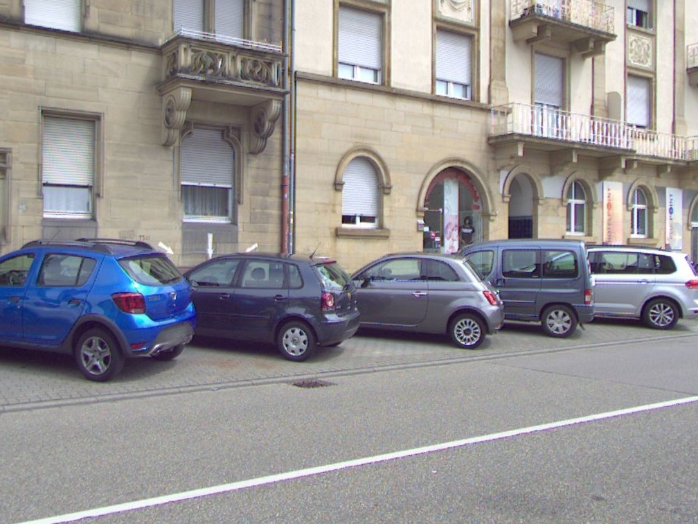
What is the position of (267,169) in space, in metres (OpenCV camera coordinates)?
(-1.99, -2.17, 16.43)

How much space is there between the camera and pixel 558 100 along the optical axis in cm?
2368

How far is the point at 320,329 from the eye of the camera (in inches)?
387

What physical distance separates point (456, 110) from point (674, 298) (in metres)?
7.98

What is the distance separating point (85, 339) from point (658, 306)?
12.1 metres

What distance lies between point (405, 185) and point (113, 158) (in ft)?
27.6

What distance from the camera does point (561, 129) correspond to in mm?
23683

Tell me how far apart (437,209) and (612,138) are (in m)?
6.27

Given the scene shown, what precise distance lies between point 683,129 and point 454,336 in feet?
68.1

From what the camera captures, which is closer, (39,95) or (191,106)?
(39,95)

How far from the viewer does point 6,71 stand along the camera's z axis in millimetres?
12512

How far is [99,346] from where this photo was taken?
310 inches

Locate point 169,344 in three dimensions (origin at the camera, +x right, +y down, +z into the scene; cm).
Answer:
(-249, 110, 923)

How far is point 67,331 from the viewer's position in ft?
26.2

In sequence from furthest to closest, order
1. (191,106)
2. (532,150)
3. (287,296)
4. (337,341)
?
(532,150), (191,106), (337,341), (287,296)

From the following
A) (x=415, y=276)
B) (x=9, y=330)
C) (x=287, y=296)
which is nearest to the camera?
(x=9, y=330)

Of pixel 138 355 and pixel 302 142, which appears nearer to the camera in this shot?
pixel 138 355

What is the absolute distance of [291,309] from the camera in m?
9.88

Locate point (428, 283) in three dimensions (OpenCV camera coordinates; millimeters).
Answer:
(1306, 351, 11927)

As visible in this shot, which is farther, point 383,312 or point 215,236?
point 215,236

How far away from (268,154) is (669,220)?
17.8 m

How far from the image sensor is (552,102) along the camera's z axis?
23.7m

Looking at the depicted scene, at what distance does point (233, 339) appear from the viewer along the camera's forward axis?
35.6 ft
